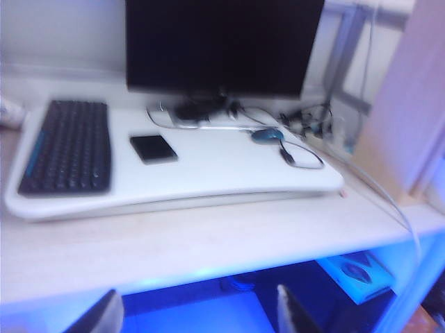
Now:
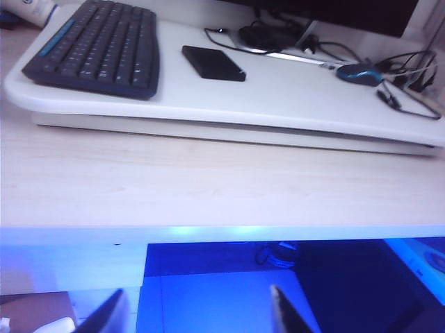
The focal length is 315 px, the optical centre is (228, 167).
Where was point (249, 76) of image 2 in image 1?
[182, 155]
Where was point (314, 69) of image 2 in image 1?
[235, 134]
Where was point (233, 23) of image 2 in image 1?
[170, 101]
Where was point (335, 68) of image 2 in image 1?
[251, 132]
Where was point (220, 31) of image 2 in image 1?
[160, 110]
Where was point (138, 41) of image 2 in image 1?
[95, 144]
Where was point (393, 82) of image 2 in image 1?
[300, 133]
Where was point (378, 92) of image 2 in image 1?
[280, 151]
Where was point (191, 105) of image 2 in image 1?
[137, 192]
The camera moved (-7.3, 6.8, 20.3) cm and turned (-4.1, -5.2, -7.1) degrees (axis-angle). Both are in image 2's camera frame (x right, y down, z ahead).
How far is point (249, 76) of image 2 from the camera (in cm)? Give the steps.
Same point in image 1: (182, 155)
Lens distortion: small
Corrected for the turn = (182, 155) rotated by (4.1, 5.2, 7.1) degrees = (214, 129)
Parallax in y = 129 - 76 = 53 px
Pixels from centre = 129 - 167 = -38 px
Depth = (focal length * move down - pixels from centre * move ahead) / parallax = (315 * 6.8 - (-38) * 20.3) / 53 = (2142 - (-771.4)) / 53 = 2913.4 / 53 = 55.0 cm
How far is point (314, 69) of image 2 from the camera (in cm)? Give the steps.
Same point in image 1: (235, 134)
Lens distortion: small
Corrected for the turn = (235, 134) rotated by (4.1, 5.2, 7.1) degrees = (269, 114)
Parallax in x = 269 - 314 = -45 px
Pixels from centre = 269 - 228 = 41 px
Depth = (focal length * move right - pixels from centre * move ahead) / parallax = (315 * (-7.3) - 41 * 20.3) / (-45) = (-2299.5 - 832.3) / (-45) = -3131.8 / (-45) = 69.6 cm
